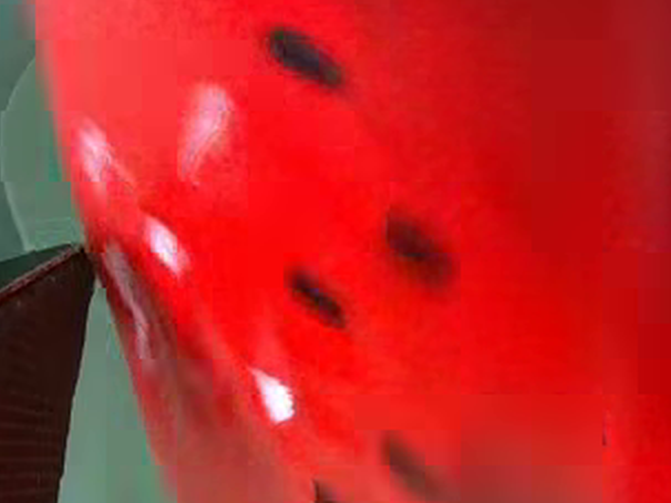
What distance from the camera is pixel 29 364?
7.8cm

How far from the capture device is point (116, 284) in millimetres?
90

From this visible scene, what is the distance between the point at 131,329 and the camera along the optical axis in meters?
0.090

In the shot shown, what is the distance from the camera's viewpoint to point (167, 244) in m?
0.084

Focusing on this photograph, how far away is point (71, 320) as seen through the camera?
0.271 ft
